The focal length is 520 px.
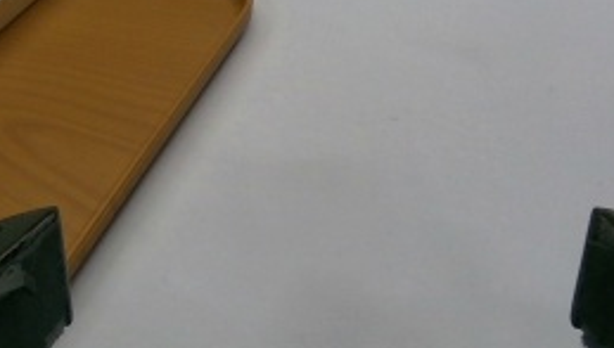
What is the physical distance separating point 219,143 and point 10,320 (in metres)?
0.142

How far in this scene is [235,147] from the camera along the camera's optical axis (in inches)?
8.06

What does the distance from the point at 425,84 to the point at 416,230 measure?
75 millimetres

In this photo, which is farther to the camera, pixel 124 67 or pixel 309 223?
pixel 124 67

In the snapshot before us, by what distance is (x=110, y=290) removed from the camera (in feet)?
0.547

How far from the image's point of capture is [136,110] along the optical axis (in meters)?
0.217

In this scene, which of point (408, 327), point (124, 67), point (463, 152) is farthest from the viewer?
point (124, 67)

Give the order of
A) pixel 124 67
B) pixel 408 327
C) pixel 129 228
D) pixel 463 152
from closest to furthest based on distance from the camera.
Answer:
pixel 408 327 → pixel 129 228 → pixel 463 152 → pixel 124 67

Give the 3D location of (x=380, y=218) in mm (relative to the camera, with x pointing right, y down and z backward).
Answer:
(26, 16, -183)

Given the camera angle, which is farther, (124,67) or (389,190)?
(124,67)

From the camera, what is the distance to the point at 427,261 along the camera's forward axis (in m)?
0.173

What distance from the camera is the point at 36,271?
7.4cm

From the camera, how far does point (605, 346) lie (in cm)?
8.3

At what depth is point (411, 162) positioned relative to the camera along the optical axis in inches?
7.85

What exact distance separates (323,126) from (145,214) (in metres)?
0.078

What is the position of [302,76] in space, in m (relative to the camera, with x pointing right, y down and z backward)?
(-0.002, -0.043, -0.230)

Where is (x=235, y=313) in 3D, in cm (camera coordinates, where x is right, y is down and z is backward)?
(-2.3, 4.5, -16.1)

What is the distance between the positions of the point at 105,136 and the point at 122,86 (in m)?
0.030

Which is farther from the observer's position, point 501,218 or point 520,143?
point 520,143

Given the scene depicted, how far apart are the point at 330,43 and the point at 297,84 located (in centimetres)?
3.2

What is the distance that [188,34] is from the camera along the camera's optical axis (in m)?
0.248

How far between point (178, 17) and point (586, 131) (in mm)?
189

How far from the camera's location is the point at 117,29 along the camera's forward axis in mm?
252
